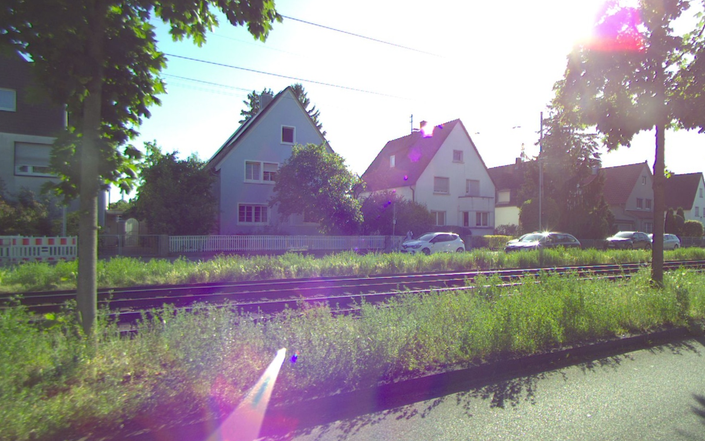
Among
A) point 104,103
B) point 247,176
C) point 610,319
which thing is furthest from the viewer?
point 247,176

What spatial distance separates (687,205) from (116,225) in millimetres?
68529

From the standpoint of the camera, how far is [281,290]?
10.3 meters

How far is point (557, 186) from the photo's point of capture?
37.7 metres

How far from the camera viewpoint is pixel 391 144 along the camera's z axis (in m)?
46.2

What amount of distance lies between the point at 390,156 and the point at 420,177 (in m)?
6.66

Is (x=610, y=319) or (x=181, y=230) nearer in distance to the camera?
(x=610, y=319)

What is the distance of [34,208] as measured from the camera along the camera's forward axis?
2220 centimetres

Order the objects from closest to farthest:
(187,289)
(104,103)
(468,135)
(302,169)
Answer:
(104,103) < (187,289) < (302,169) < (468,135)

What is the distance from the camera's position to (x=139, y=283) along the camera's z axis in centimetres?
1105

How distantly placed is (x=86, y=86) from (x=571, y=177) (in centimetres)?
4071

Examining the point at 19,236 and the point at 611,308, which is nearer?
the point at 611,308

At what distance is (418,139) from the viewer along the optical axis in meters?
41.3

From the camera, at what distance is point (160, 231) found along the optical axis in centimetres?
2239

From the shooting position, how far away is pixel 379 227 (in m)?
34.5

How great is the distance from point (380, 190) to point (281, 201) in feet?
31.6

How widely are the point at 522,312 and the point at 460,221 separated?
110 ft

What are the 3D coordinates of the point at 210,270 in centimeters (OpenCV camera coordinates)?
(-393, 135, 1235)

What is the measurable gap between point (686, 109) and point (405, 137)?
38757mm

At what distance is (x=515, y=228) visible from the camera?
4187cm

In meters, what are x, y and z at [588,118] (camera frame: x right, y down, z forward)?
(4.25, -1.77, 7.71)

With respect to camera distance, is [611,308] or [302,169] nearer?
[611,308]

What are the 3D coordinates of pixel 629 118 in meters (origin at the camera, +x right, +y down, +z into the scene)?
(4.76, -1.68, 7.33)
